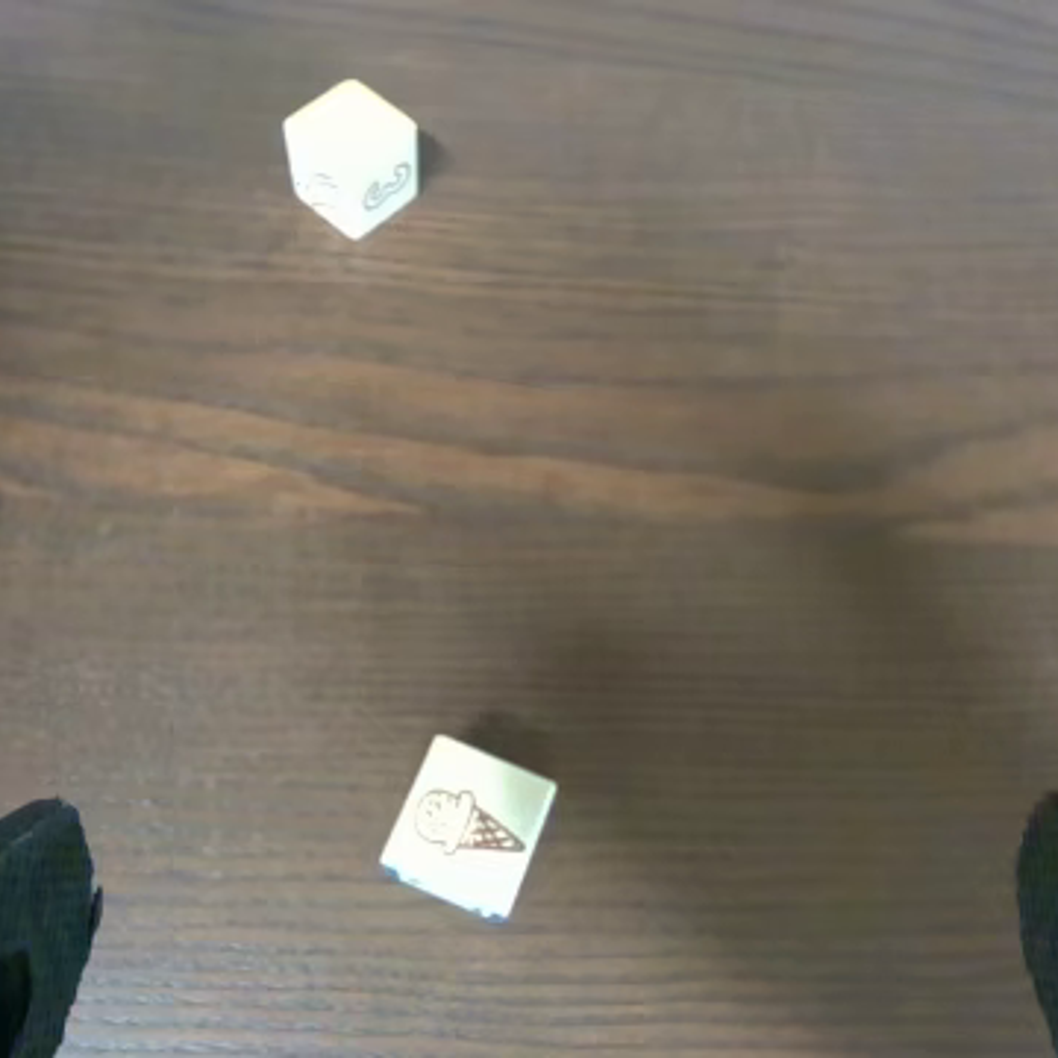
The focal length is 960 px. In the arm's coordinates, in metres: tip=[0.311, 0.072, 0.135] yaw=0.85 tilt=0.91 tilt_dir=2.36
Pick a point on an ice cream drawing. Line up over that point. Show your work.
Ice cream drawing: at (454, 824)
Spot straight below the gripper: (490, 958)
Offset right in the picture: about -0.010 m
Offset up in the picture: about 0.025 m
Picture right, in the arm's axes = (cos(yaw), sin(yaw)) = (cos(0.85), sin(0.85)) = (0.660, 0.751)
Picture up, in the arm's axes = (-sin(yaw), cos(yaw)) = (-0.751, 0.660)
Move = offset right * picture right + offset up * picture up = -0.010 * (0.660, 0.751) + 0.025 * (-0.751, 0.660) = (-0.025, 0.009) m
Target = tip + move = (0.311, 0.072) + (-0.025, 0.009) = (0.286, 0.081) m
Distance to move = sqrt((-0.025)^2 + 0.009^2) = 0.027 m
Lined up before moving (within 0.02 m)? 0.027 >= 0.02, so no
